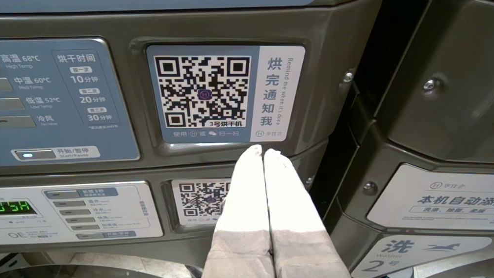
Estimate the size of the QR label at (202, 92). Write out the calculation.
Physical span ≈ 6.5 cm
Opposite edges: (159, 92), (248, 92)
Span in pixels = 248 − 159 = 89 px
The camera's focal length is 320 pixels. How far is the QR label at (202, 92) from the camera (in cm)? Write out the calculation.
Distance = focal length × physical span / span in pixels = 320 × 6.5 / 89 = 23.4 cm
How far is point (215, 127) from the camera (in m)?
0.259
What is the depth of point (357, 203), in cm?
38.8
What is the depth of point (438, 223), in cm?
38.6
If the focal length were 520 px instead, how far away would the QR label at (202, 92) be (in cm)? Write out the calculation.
Distance = focal length × physical span / span in pixels = 520 × 6.5 / 89 = 38.0 cm
